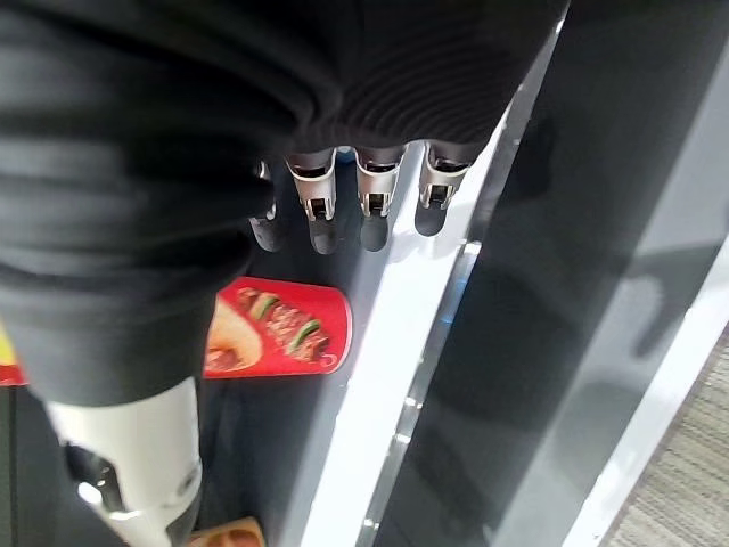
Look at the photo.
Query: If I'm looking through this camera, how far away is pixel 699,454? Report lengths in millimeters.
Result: 439 mm
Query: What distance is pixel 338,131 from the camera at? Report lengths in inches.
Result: 2.8 in
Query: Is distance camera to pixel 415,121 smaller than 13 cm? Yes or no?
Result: yes
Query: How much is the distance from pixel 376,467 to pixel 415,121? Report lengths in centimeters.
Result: 19.9 cm
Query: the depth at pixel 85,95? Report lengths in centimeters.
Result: 3.7 cm
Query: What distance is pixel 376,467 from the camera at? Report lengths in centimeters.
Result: 21.5 cm
